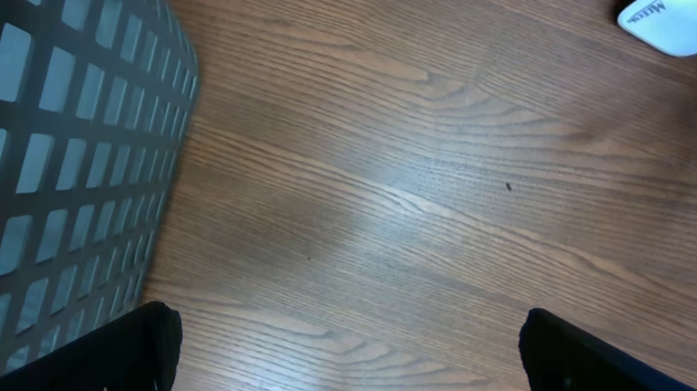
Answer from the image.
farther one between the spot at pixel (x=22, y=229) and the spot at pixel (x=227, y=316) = the spot at pixel (x=227, y=316)
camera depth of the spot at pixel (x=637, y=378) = 6.1 cm
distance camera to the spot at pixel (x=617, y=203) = 38.2 cm
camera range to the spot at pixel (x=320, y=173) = 36.9 cm
